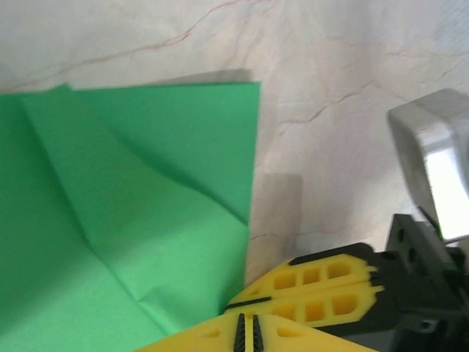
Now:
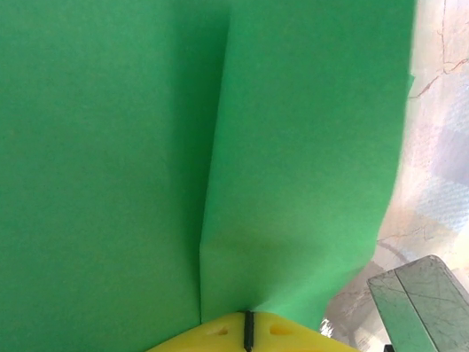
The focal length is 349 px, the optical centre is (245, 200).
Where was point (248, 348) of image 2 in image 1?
on the gripper
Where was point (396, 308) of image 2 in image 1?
moved
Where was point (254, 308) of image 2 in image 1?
moved
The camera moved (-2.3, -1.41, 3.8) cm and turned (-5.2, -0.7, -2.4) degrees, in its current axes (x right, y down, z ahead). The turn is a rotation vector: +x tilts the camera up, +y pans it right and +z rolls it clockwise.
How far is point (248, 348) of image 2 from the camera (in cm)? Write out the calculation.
Match in image 1: it moves with the camera, so can't triangulate
Estimated depth ≈ 7.0 cm
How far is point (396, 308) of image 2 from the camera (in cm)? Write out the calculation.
Match in image 1: it moved, so can't triangulate
Estimated depth ≈ 9.6 cm
